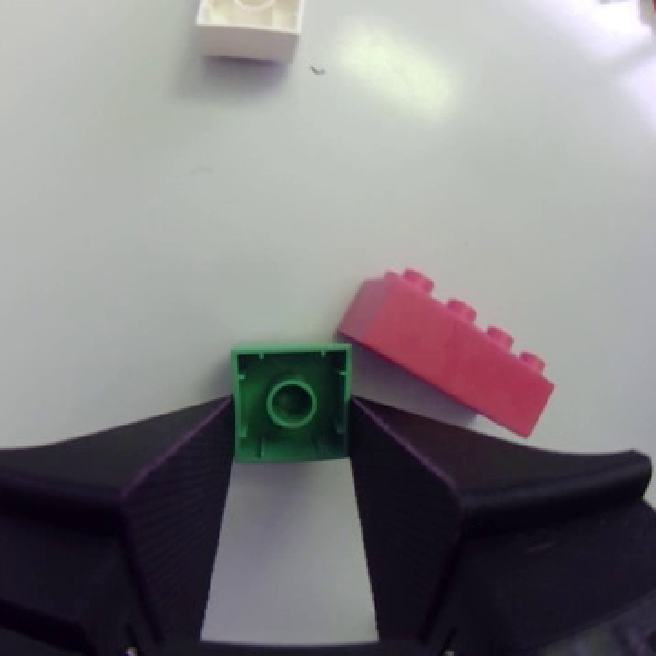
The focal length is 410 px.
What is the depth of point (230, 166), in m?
0.126
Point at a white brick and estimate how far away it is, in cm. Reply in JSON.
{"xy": [248, 22], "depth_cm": 10.3}
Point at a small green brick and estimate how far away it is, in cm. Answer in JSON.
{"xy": [292, 396], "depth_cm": 10.5}
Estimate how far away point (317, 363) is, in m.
0.110
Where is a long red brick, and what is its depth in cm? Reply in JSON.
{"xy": [443, 350], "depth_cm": 10.2}
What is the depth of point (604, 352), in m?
0.141
